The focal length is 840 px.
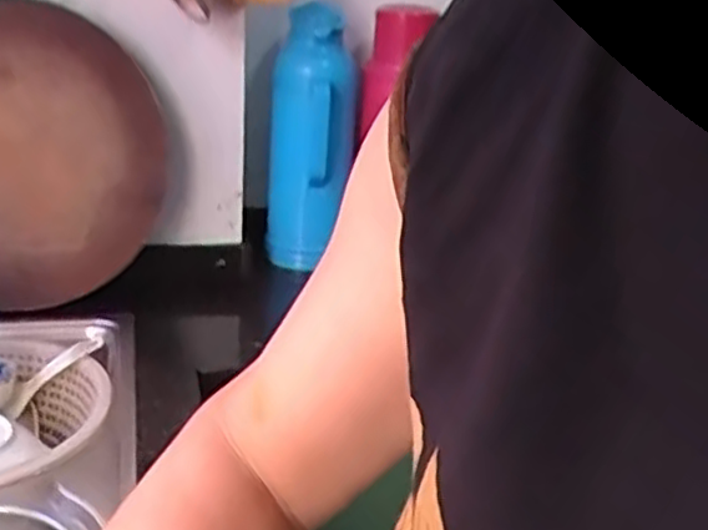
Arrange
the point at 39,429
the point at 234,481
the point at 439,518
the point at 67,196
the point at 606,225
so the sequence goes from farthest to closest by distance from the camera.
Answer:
the point at 67,196 → the point at 39,429 → the point at 234,481 → the point at 439,518 → the point at 606,225

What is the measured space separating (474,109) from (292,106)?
0.926 m

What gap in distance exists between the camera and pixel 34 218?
111.4cm

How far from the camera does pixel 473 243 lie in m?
0.253

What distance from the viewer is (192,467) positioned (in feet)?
1.277

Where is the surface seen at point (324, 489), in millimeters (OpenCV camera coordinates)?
(-13, 103, 388)

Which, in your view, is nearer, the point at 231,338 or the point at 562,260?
the point at 562,260

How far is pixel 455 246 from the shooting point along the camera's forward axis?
0.258 m

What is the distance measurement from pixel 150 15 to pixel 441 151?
2.577ft

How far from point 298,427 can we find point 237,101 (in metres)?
0.778

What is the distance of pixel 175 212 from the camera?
1.031 metres

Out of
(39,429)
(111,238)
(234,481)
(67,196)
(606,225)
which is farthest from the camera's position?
(111,238)

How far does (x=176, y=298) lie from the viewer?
40.93 inches

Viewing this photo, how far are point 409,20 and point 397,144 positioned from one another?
91.2cm

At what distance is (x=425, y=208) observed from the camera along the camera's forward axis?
26.7cm

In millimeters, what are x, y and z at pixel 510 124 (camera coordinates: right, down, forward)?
(46, -41, 249)

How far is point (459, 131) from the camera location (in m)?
0.262

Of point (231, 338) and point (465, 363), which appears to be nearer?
point (465, 363)

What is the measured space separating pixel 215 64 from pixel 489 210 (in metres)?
0.864

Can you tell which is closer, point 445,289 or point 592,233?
point 592,233

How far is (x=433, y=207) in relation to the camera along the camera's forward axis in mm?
265

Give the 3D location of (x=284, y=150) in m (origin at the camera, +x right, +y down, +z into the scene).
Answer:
(-0.097, -0.161, 1.184)

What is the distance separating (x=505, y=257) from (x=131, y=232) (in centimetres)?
116.1
